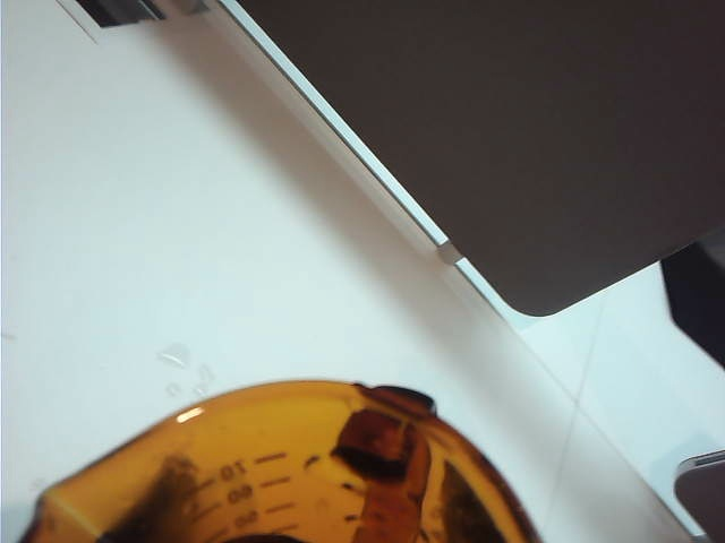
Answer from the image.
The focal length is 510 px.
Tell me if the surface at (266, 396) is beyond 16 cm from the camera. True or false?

true

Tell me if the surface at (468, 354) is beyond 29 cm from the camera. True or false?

true

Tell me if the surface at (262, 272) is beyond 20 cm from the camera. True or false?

true

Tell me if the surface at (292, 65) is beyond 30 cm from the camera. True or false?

true

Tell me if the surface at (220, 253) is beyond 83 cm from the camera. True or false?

false

